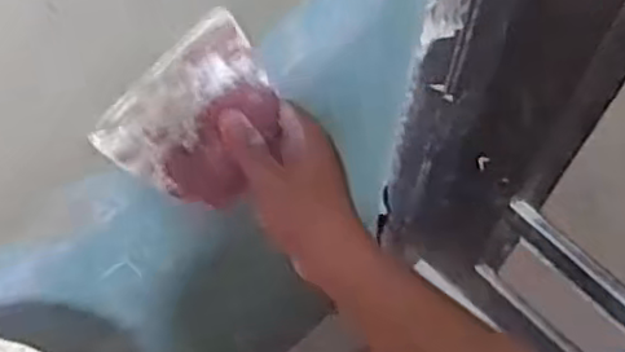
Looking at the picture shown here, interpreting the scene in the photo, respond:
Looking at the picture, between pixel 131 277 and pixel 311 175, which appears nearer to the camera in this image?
pixel 311 175

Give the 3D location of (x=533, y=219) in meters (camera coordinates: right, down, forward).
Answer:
(0.293, 0.058, 1.129)

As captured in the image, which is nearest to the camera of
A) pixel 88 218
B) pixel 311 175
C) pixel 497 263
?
pixel 311 175

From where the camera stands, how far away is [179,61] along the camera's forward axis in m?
0.563

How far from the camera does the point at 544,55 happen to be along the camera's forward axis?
2.840ft

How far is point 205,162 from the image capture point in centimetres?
57.7

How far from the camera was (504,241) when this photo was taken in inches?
50.37

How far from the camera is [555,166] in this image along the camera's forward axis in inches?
40.49

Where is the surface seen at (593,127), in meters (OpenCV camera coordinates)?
(0.300, -0.052, 0.916)

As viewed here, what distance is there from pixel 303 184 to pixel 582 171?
1.808ft

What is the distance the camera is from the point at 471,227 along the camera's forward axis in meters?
1.326

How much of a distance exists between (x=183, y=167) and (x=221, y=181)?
2.9cm

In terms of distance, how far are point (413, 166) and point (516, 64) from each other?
8.75 inches

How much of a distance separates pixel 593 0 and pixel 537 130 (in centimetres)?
23.4

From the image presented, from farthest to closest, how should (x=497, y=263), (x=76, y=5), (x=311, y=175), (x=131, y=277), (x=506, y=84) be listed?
(x=497, y=263)
(x=506, y=84)
(x=131, y=277)
(x=311, y=175)
(x=76, y=5)

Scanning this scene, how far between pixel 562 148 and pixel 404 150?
187 millimetres

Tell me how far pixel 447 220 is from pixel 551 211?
0.267m

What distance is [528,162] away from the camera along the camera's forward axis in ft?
3.480

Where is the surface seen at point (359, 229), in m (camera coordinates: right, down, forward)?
(0.030, 0.035, 0.549)

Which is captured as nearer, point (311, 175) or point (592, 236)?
point (311, 175)

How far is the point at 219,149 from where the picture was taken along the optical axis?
1.896 feet

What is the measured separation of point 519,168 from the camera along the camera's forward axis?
1.087m

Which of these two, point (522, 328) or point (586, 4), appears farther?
point (522, 328)
